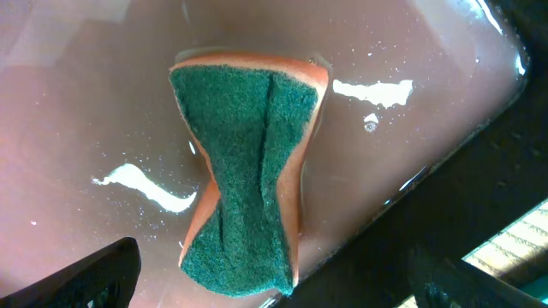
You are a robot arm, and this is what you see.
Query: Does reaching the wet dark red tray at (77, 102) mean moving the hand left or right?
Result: From what I can see, left.
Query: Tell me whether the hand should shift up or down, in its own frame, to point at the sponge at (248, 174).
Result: Move up.
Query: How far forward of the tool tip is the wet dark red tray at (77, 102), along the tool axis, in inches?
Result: 1.5 inches along the approach axis.
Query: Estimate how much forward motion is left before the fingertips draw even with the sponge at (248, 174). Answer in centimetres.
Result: 1.3 centimetres ahead.
